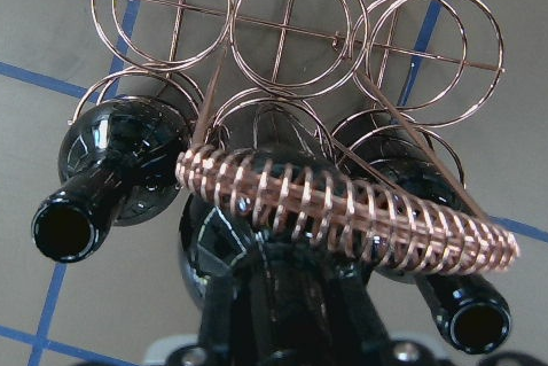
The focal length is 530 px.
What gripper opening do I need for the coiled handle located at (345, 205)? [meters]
0.020 m
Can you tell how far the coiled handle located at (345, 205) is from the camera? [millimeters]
136 mm
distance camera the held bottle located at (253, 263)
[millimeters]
149 mm
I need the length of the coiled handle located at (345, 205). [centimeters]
9.4 cm
